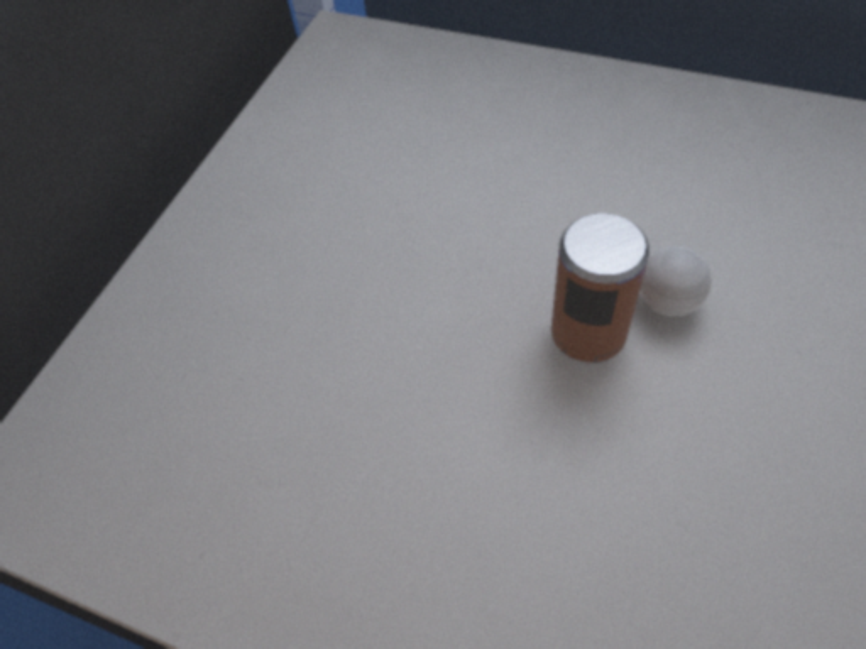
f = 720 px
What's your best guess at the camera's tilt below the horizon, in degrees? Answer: 56
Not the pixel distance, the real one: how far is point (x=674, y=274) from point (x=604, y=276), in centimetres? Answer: 10.6
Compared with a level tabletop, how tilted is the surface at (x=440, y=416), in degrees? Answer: 0
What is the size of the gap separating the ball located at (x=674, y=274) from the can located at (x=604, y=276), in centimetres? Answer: 1.7
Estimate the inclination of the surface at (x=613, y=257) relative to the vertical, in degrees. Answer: 90
